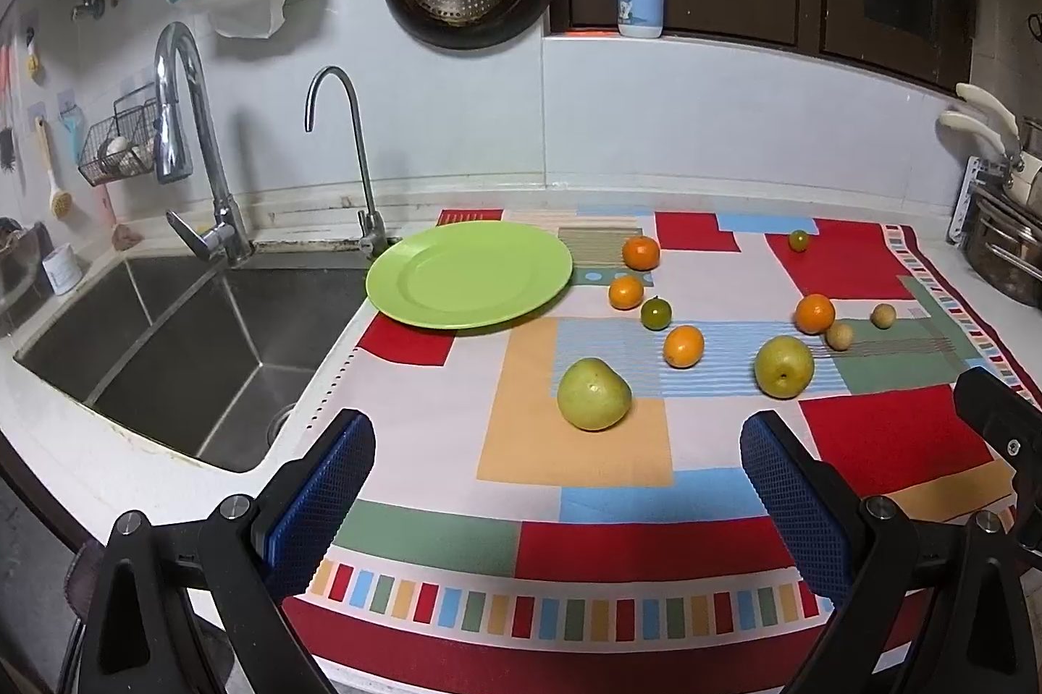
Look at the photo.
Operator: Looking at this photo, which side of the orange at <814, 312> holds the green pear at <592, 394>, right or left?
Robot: left
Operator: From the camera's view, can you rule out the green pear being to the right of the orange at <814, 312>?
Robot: yes
